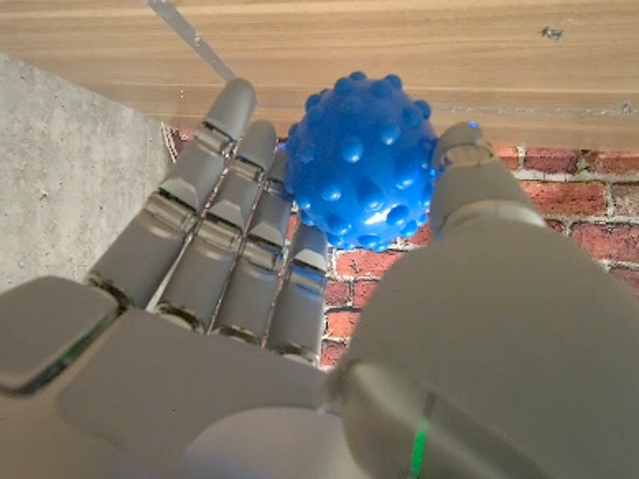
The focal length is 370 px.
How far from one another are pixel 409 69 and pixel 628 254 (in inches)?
22.95

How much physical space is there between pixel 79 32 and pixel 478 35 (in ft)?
1.031

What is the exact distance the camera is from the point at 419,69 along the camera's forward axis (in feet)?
1.182

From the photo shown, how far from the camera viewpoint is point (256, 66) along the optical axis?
14.19 inches

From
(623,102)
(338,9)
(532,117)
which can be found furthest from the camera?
(532,117)

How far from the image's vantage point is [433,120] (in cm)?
56.1

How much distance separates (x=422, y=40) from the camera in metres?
0.297

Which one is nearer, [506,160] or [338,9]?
[338,9]

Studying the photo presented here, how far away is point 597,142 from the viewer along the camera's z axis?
2.182 feet

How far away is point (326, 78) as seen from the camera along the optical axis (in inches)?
15.35

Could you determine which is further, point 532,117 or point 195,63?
point 532,117

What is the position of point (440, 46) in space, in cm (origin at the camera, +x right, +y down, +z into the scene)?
(9.0, -13.8, 30.8)

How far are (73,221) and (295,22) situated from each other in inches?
15.40

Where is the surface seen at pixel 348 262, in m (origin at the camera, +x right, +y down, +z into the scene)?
(0.057, 0.048, 0.825)

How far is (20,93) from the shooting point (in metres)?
0.360

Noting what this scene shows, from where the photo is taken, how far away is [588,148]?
2.398ft

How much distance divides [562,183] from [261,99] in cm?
57.8

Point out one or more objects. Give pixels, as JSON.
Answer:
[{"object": "ball", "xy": [363, 160]}]
